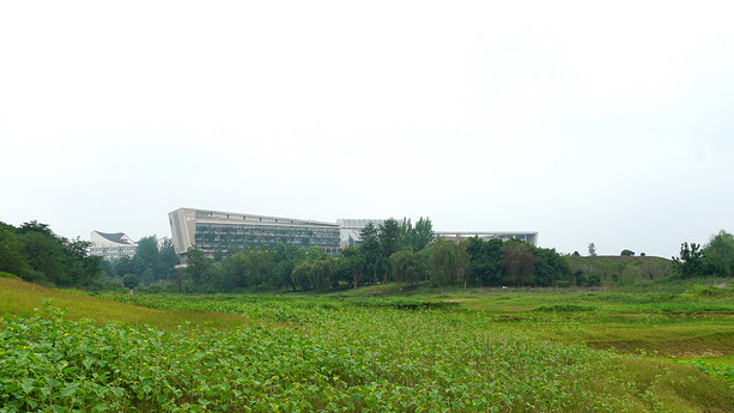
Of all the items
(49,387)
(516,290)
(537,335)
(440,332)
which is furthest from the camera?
(516,290)

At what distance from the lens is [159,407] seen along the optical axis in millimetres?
6779

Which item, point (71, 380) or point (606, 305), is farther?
point (606, 305)

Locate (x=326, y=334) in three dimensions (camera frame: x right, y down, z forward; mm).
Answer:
(-891, 2761, 12873)

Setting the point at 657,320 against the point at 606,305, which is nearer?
the point at 657,320

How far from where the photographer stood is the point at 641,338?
2220 centimetres

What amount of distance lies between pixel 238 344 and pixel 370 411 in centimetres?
295

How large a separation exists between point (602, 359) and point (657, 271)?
72920mm

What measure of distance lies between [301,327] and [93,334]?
7.93 meters

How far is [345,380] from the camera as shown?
9.41 metres

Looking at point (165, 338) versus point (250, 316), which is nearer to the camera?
point (165, 338)

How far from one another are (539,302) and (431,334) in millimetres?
34892

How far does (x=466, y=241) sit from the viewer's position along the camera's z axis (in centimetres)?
7783

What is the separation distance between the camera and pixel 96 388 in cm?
594

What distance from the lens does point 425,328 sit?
17164 mm

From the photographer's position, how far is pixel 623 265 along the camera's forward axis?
78.8 m

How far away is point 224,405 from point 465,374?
14.3 feet

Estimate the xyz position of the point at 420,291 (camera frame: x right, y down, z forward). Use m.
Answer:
(6.73, 10.74, 75.54)

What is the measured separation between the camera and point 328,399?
24.9 ft

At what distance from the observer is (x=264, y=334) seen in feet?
35.6

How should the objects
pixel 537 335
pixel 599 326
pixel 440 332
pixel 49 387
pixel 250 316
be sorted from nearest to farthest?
1. pixel 49 387
2. pixel 440 332
3. pixel 537 335
4. pixel 250 316
5. pixel 599 326

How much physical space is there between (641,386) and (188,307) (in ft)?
84.8

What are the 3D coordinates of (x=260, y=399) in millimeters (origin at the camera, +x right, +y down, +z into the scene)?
(-1272, 2287, 7096)
